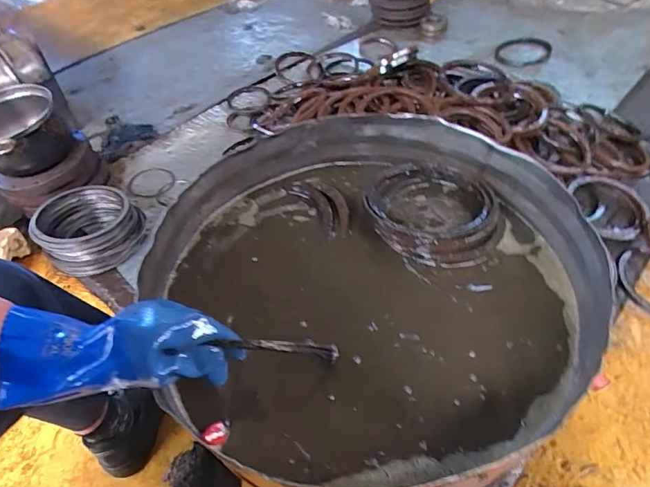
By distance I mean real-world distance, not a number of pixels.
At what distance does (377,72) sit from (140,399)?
1116 mm

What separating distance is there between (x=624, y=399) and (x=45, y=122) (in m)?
1.415

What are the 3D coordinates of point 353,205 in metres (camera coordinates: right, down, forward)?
(0.044, -0.058, 0.672)

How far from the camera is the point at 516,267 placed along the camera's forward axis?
61.0 centimetres

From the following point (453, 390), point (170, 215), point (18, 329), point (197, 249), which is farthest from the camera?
point (197, 249)

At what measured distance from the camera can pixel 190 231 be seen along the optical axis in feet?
2.077

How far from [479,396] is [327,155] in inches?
18.33

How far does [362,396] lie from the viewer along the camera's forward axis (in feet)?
1.543

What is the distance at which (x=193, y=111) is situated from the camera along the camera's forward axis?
1.548m

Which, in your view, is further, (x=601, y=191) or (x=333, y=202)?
(x=601, y=191)

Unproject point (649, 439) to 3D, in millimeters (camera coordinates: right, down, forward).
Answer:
(574, 350, 735)

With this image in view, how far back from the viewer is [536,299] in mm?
564

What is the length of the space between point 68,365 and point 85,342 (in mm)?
24

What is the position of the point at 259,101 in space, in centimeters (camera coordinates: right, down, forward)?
(-23.7, -49.9, 150.1)

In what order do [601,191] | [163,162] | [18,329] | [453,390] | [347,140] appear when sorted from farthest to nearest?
1. [163,162]
2. [601,191]
3. [347,140]
4. [453,390]
5. [18,329]

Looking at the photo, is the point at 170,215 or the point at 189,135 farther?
the point at 189,135

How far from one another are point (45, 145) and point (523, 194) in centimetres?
109.4

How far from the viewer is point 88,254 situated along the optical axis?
921 mm

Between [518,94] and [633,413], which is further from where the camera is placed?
[518,94]

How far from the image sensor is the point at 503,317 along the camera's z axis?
0.536 meters

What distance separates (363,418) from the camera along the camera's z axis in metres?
0.455

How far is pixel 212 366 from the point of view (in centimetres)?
41.0

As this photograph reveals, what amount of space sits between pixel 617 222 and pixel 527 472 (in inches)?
28.51
